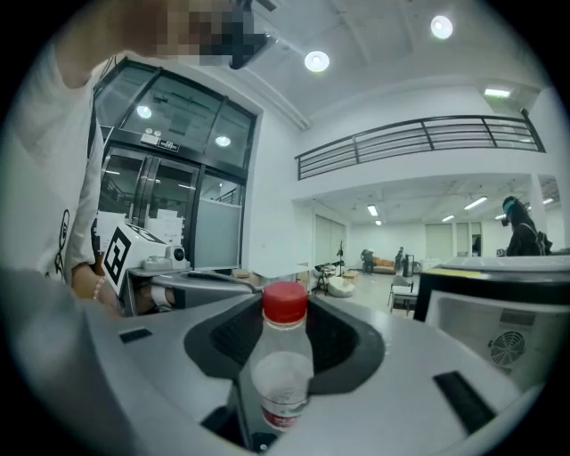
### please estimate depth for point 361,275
I'd say 607.7 centimetres.

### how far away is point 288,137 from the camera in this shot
Roughly 343.7 centimetres from the viewpoint.

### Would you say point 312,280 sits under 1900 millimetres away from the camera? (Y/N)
N

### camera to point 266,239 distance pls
Around 277.3 centimetres.

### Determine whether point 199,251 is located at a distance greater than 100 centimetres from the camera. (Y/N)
Y

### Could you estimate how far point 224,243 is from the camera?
Roughly 240.0 centimetres from the viewpoint.

